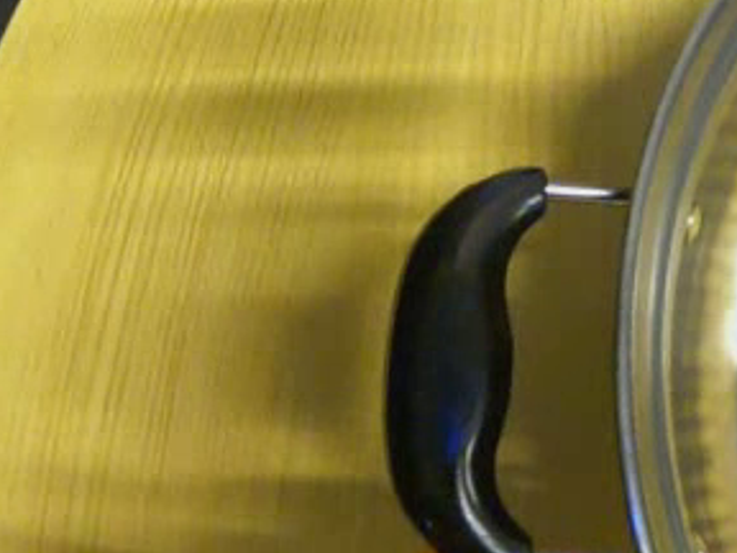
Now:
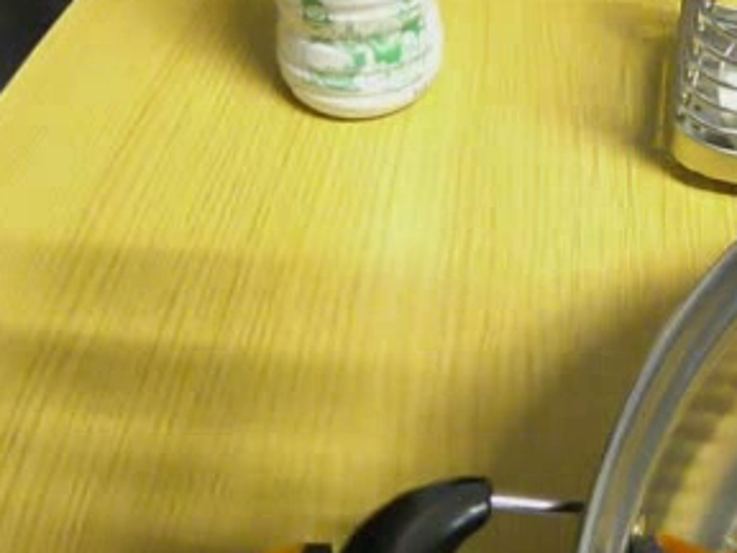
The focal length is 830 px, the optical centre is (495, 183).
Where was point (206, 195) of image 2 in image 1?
out of view
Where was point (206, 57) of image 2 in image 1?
out of view
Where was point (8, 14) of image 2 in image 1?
out of view
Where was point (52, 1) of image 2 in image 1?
out of view
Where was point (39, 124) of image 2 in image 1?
out of view
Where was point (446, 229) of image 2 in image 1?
out of view
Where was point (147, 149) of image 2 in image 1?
out of view
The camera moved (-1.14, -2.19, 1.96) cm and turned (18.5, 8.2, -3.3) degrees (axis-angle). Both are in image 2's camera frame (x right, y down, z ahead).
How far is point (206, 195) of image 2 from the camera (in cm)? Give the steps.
Match in image 1: out of view, so can't triangulate
Depth ≈ 25.2 cm
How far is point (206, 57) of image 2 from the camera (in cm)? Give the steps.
Match in image 1: out of view, so can't triangulate
Depth ≈ 30.5 cm
